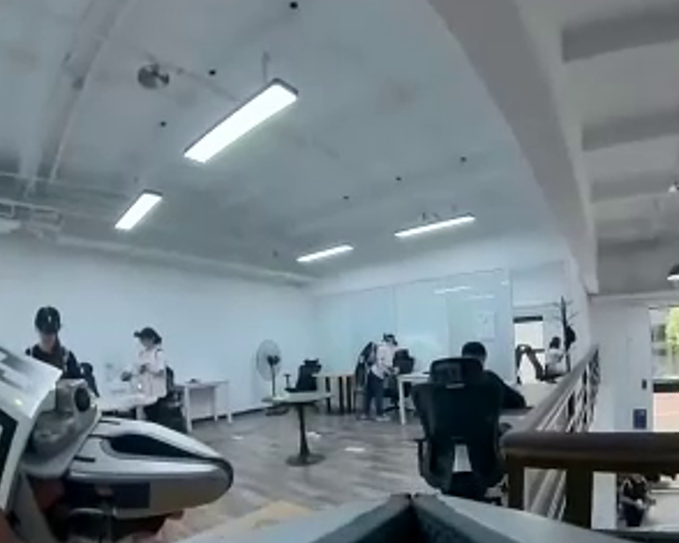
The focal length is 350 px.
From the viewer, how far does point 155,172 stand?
5.053m

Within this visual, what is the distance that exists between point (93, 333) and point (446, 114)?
6.112 metres

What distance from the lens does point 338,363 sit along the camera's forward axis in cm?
708.7

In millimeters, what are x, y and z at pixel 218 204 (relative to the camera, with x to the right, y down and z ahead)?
(-2195, -1226, 6433)

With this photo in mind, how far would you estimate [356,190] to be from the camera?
5.970 metres

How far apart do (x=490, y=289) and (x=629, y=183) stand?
2.808 metres

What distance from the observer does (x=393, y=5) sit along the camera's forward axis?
248.4cm

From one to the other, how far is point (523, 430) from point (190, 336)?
21.668 ft

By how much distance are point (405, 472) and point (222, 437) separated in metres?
3.220

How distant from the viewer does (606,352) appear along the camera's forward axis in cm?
580.8

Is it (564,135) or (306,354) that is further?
(306,354)

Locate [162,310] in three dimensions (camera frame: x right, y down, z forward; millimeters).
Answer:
(-3209, 628, 6210)

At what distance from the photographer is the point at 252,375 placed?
22.864 ft

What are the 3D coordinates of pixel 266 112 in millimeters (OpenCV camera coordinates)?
(-529, -1117, 2454)

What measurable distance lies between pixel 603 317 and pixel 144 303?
8999mm

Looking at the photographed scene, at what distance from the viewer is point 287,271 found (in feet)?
24.369

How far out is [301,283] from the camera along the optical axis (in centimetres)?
786.4

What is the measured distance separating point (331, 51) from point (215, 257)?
4636 mm

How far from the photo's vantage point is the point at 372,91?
11.647 feet

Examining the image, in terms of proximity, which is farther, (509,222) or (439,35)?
(509,222)

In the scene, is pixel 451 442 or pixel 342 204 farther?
pixel 342 204

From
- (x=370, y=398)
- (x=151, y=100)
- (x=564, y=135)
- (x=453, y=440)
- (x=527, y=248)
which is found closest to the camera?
(x=564, y=135)

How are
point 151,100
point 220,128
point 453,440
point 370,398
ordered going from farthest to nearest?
point 370,398
point 151,100
point 220,128
point 453,440
